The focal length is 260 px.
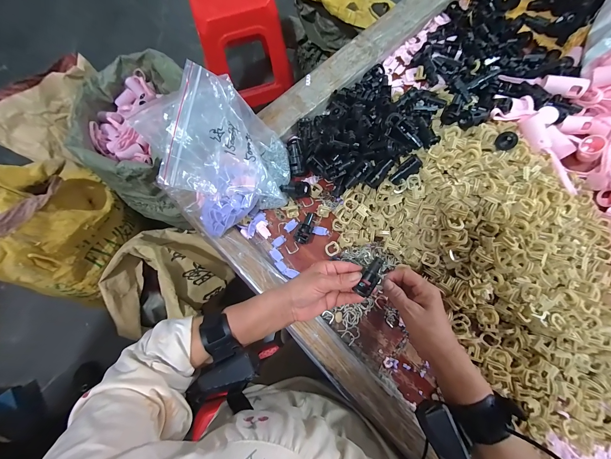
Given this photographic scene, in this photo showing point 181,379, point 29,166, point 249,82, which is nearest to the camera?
point 181,379

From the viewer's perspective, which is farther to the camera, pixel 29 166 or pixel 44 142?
pixel 44 142

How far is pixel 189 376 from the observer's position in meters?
0.31

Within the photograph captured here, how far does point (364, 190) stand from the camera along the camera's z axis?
1.496 feet

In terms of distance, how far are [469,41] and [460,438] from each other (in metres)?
0.69

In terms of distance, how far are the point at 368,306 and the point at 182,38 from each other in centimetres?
182.8

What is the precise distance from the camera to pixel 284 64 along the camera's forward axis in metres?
1.09

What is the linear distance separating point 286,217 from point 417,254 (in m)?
0.23

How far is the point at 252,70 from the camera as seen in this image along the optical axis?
1448 millimetres

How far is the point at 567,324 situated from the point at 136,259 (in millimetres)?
946

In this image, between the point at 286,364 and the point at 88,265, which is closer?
the point at 286,364

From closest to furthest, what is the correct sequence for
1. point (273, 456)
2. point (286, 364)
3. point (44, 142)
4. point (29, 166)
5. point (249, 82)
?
point (273, 456) < point (286, 364) < point (29, 166) < point (44, 142) < point (249, 82)

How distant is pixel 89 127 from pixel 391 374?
0.94 meters

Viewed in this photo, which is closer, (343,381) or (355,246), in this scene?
(343,381)

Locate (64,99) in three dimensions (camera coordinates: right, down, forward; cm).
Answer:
(-74.8, -40.2, 80.0)

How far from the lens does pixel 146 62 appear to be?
2.377ft

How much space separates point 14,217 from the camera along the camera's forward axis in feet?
1.76

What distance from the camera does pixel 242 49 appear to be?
1422 mm

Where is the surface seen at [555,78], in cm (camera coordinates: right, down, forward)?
(44.3, -26.7, 45.7)

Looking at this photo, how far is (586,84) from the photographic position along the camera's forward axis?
0.44 m

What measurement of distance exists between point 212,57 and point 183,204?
2.581 feet

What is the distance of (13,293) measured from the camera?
116.6 centimetres

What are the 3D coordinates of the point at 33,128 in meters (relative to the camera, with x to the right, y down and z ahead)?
(-0.837, -0.309, 0.792)
